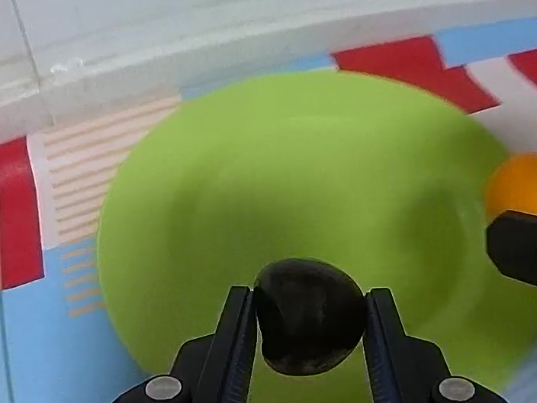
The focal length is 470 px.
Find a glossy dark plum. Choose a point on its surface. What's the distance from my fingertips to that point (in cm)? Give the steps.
Where the fingertips would meet: pixel (307, 304), depth ~ 13.1 cm
Glossy dark plum: pixel (309, 317), depth ~ 10.1 cm
Forward = object depth - fingertip depth = 10.1 - 13.1 = -3.0 cm
Right of the fingertips ~ 0.0 cm
Down from the fingertips ~ -0.5 cm
Distance = sqrt(forward**2 + right**2 + down**2) = sqrt((-3.0)**2 + 0.0**2 + (-0.5)**2) = 3.0 cm
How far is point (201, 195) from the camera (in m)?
0.233
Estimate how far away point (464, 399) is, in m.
0.070
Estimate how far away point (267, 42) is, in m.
0.289
